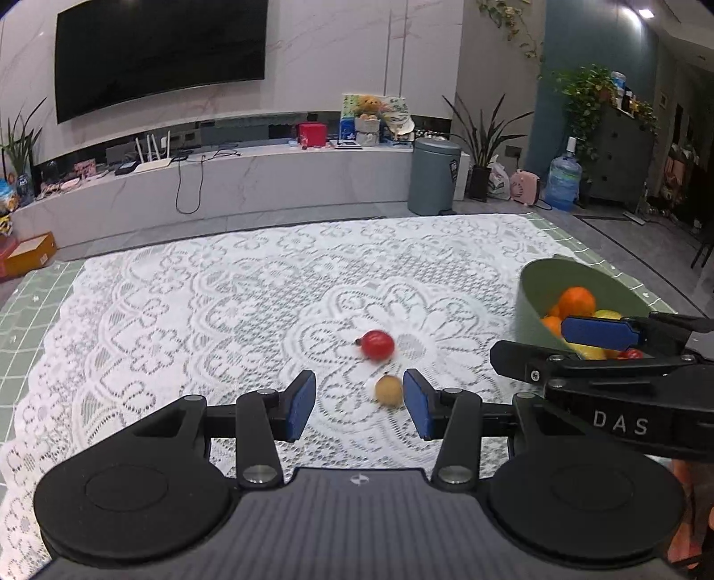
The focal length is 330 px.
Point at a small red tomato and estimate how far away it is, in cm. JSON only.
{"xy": [378, 345], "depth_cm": 31.1}
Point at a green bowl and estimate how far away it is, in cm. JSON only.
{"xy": [544, 280], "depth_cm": 35.4}
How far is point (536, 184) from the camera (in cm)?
199.6
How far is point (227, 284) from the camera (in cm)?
41.3
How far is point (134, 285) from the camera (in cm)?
40.0
